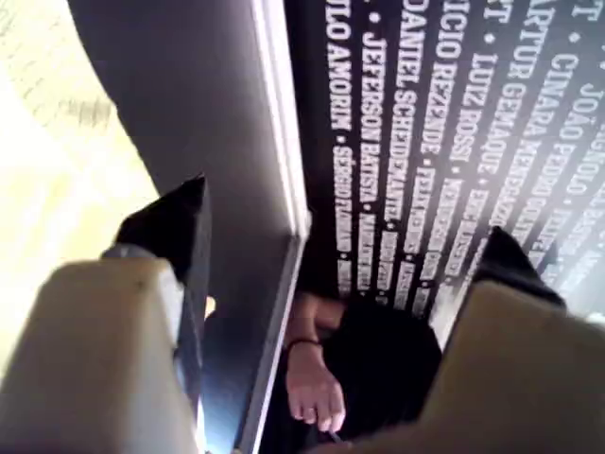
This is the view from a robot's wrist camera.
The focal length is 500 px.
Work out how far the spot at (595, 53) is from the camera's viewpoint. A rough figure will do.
0.57 metres
